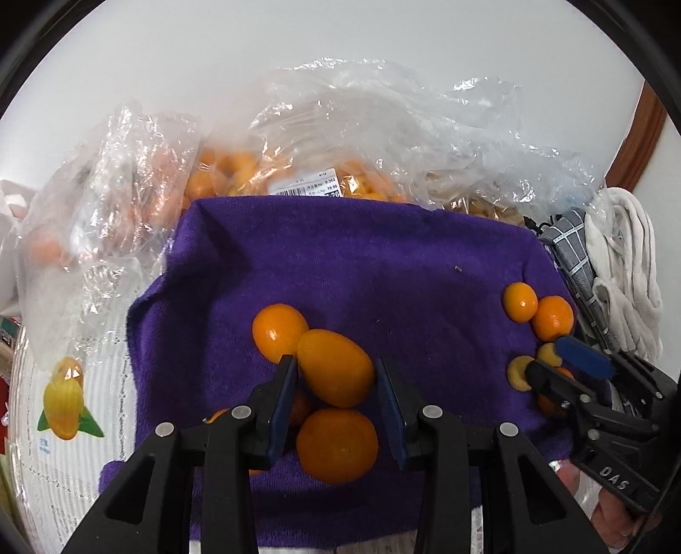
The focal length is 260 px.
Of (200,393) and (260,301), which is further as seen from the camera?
(260,301)

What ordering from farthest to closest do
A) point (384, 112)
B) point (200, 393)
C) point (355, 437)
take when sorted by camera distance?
point (384, 112), point (200, 393), point (355, 437)

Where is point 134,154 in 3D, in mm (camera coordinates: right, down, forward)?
(-160, -112, 137)

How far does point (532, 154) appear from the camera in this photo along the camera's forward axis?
186mm

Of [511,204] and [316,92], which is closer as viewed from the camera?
[316,92]

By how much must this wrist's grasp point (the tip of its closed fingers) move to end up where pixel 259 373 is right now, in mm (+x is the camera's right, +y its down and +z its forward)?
(-44, 9, 10)

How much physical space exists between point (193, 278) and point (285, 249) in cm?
7.3

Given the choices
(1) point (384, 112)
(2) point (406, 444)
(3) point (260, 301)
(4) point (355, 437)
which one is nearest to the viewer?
(2) point (406, 444)

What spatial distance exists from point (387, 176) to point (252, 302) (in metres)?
0.148

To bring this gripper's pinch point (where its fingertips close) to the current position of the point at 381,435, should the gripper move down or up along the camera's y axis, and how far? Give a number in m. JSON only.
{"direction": "down", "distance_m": 0.043}

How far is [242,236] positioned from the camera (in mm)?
180

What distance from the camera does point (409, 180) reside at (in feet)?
0.665

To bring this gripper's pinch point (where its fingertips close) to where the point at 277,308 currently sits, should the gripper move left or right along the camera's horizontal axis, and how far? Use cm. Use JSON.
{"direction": "left", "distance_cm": 3.1}

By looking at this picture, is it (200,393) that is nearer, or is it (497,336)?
(200,393)

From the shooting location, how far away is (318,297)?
0.572 ft

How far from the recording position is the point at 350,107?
18.2 centimetres

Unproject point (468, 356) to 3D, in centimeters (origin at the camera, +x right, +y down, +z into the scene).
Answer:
(9.3, 4.3, 16.4)

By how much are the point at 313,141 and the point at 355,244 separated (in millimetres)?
91

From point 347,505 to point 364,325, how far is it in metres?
0.110

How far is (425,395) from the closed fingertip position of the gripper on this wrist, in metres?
0.063

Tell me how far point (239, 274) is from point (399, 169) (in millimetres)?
157

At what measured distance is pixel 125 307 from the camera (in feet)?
0.490

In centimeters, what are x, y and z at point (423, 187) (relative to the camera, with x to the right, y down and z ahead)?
(7.6, -9.5, 20.6)

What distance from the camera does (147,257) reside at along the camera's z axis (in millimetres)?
138

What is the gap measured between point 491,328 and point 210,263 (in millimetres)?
210

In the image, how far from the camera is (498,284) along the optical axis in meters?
0.208

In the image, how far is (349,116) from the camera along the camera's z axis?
0.184 metres
